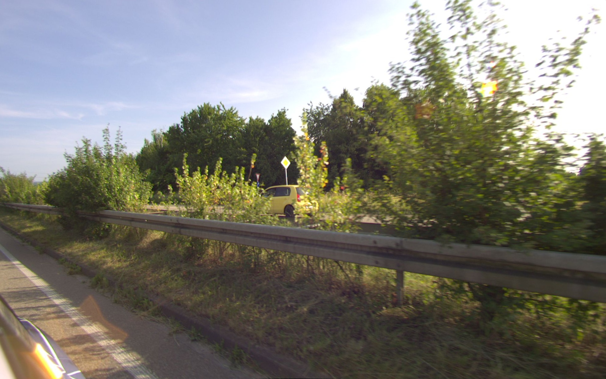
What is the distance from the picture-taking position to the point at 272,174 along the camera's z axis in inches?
1486

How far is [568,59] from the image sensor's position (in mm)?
1938

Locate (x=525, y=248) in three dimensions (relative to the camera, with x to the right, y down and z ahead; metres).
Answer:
(1.46, 0.37, 2.02)

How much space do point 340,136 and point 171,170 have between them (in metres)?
34.4

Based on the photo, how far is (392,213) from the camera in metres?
2.97

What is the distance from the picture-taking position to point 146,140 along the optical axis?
4927 centimetres

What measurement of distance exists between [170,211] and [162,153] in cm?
4382

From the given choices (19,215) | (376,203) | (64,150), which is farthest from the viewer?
(19,215)

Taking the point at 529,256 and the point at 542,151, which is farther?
the point at 529,256

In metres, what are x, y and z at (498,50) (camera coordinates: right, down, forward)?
(1.29, -0.87, 2.03)

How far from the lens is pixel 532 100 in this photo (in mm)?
2021

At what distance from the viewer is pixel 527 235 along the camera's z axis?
201 centimetres

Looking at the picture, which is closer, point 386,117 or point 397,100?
point 386,117

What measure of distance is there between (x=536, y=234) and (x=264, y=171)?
113ft

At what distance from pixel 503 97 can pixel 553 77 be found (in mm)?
277

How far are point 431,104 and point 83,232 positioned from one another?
9568 mm

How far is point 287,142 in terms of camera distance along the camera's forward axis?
39.0 metres

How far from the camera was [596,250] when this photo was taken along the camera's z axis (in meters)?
1.76

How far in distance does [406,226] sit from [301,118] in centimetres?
163

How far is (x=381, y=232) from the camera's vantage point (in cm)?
373

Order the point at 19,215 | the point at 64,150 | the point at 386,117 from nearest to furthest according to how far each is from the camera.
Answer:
the point at 386,117
the point at 64,150
the point at 19,215

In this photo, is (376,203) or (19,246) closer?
(376,203)

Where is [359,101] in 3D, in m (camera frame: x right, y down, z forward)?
(0.54, -0.73, 2.74)
